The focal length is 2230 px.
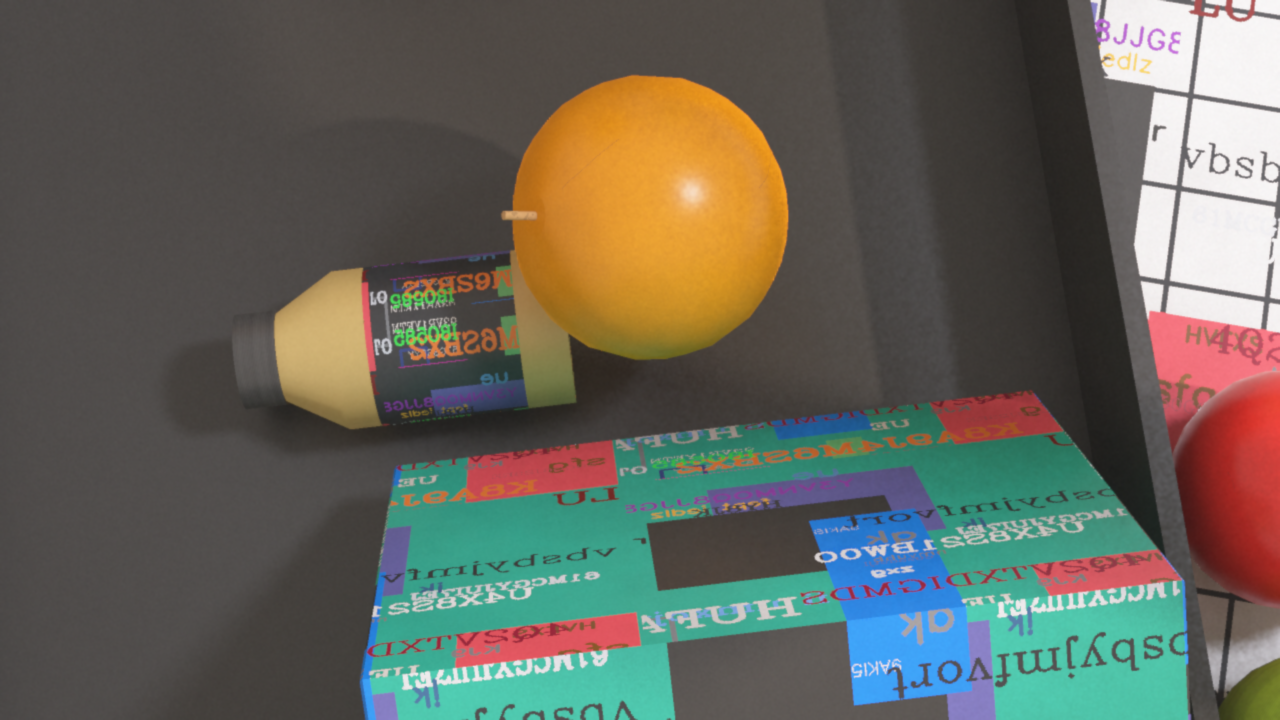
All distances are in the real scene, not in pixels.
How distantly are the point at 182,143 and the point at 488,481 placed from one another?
0.174 meters

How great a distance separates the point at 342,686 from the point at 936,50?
0.288 meters

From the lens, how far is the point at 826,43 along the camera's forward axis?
29.60 inches

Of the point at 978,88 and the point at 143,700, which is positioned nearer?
the point at 143,700

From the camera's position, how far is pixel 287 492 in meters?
0.717

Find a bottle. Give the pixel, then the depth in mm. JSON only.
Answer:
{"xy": [407, 345], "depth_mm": 677}

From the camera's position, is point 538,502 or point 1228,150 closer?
point 538,502

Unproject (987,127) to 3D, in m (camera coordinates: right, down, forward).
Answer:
(0.116, -0.078, 0.745)

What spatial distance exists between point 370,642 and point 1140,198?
0.325 metres

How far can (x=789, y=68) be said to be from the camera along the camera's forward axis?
2.460 ft

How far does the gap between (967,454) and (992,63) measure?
0.557ft

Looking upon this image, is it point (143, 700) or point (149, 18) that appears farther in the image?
point (149, 18)

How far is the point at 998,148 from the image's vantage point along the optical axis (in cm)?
74.3

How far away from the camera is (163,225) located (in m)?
0.738

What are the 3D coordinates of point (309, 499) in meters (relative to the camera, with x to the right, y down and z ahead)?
(-0.106, 0.045, 0.716)

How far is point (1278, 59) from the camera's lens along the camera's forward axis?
753 millimetres

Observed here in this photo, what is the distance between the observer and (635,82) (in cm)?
63.9

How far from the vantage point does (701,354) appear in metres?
0.727
